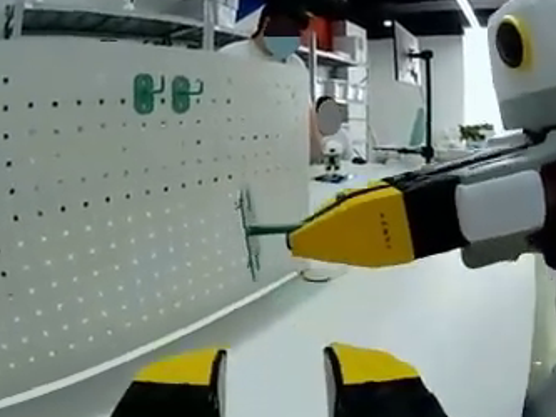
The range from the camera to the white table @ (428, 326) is 46.0cm.
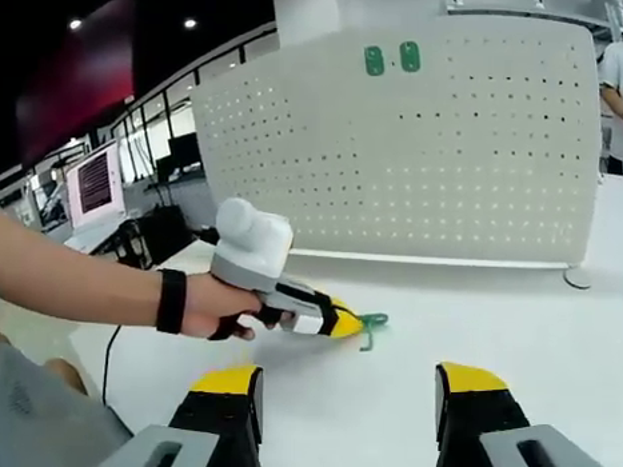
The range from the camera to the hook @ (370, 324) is 32.2cm.
